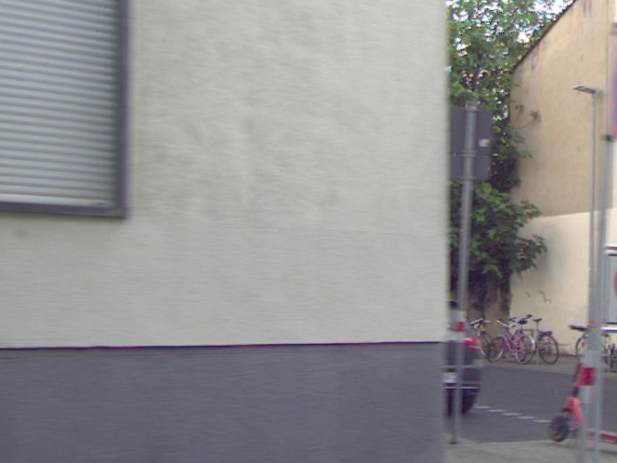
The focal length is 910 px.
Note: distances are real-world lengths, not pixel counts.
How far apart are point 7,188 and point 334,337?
2352 millimetres

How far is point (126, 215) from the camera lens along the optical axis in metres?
6.05

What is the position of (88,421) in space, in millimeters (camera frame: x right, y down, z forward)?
(-1360, 1149, 5847)

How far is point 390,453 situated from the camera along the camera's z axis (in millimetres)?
6701

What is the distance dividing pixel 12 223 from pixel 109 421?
130 centimetres

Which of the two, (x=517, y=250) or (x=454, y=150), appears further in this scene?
(x=517, y=250)

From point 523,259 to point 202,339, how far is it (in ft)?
62.1

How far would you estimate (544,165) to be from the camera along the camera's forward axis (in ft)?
78.0

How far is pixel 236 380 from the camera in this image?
625 centimetres

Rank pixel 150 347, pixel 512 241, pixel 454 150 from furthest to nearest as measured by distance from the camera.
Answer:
pixel 512 241 > pixel 454 150 > pixel 150 347

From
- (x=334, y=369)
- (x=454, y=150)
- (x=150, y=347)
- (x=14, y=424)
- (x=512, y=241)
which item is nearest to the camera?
(x=14, y=424)

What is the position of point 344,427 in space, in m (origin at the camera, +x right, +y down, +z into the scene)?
(0.26, 1.36, 6.56)

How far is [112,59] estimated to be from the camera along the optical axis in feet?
19.8

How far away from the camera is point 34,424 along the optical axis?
18.8 feet

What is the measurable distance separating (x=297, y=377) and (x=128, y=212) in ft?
5.18

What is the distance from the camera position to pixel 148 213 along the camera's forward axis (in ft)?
19.9

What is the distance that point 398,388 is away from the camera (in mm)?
6825

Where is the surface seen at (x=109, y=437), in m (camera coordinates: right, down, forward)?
(-1.25, 1.26, 5.89)

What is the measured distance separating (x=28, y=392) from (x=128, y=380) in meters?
0.60

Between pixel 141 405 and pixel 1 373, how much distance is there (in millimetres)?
866

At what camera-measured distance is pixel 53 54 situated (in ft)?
19.9

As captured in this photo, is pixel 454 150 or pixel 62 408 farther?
pixel 454 150

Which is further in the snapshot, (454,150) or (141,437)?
(454,150)
